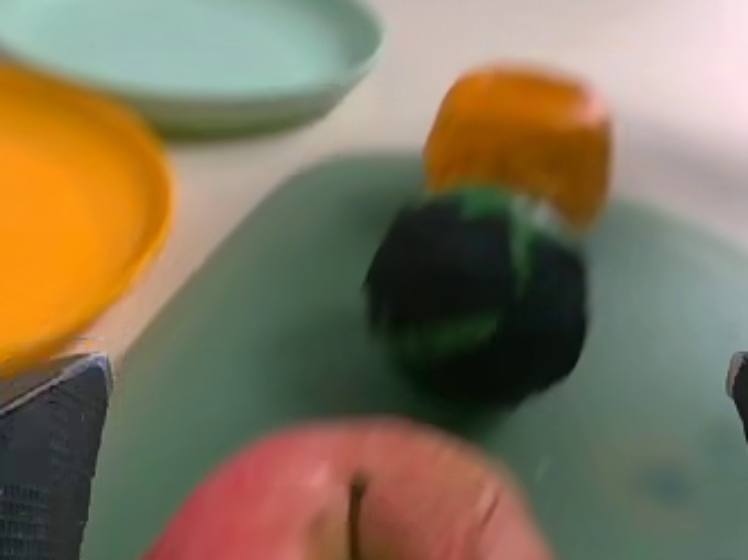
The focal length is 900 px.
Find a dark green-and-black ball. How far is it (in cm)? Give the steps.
Pixel: (479, 270)
Edge pixels: (368, 297), (585, 297)
Span in pixels = 585 - 368 = 217 px
Actual span ≈ 5.7 cm
Distance from the camera = focal length * actual span / span in pixels = 900 * 5.7 / 217 = 23.6 cm
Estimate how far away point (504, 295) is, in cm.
22.5
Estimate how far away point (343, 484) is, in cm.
14.1
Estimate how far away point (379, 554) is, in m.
0.136
